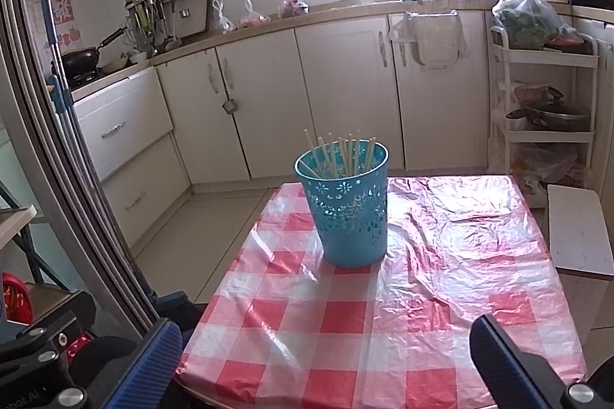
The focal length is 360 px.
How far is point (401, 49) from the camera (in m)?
1.218
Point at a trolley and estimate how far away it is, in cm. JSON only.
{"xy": [546, 137], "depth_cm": 102.7}
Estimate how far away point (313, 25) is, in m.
1.241
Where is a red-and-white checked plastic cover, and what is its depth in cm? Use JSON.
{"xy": [384, 315], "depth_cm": 44.3}
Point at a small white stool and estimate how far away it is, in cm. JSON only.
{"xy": [581, 240], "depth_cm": 69.0}
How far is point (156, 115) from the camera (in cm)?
149.0
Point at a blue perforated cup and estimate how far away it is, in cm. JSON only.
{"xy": [348, 205], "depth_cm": 46.1}
